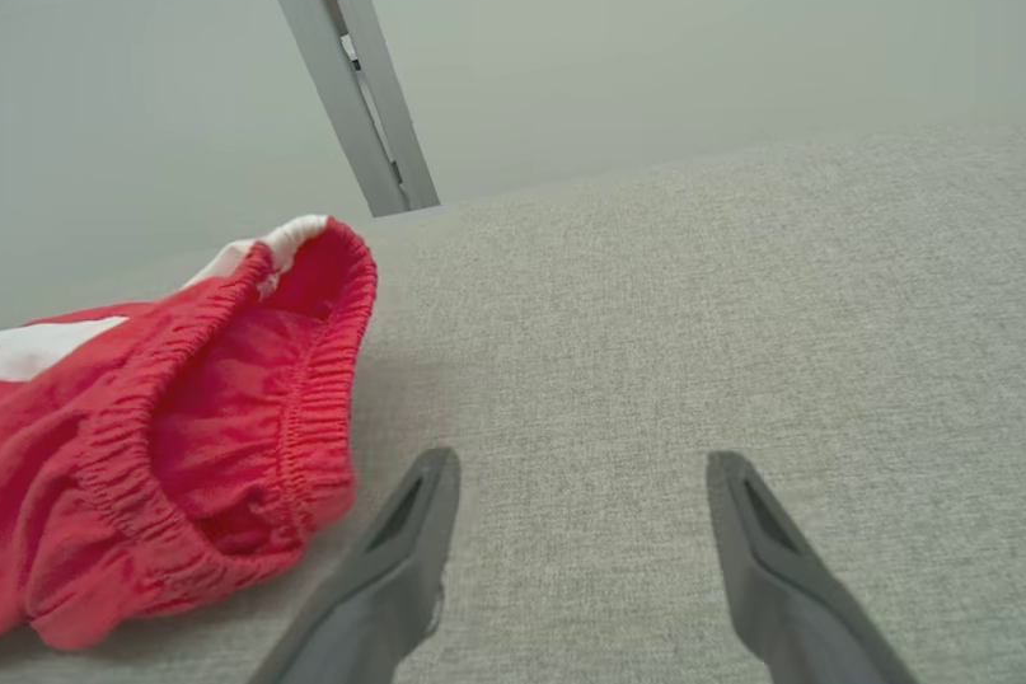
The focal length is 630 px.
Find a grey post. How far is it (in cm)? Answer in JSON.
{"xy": [350, 80], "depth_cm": 59.1}
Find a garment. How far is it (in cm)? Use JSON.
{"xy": [92, 482], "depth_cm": 14.0}
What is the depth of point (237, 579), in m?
0.155
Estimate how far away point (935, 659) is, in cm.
13.2
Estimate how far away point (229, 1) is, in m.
0.544
